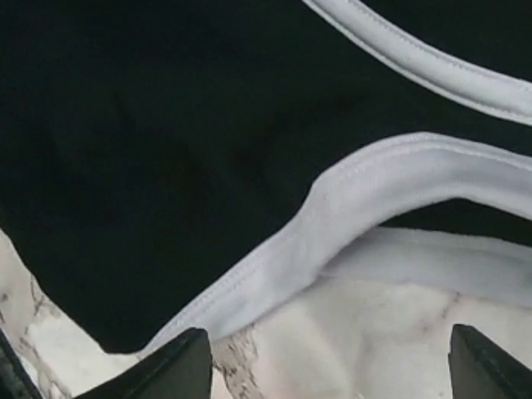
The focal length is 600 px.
> Current distance from fingertips to the fabric at (214, 101)?
6.8 centimetres
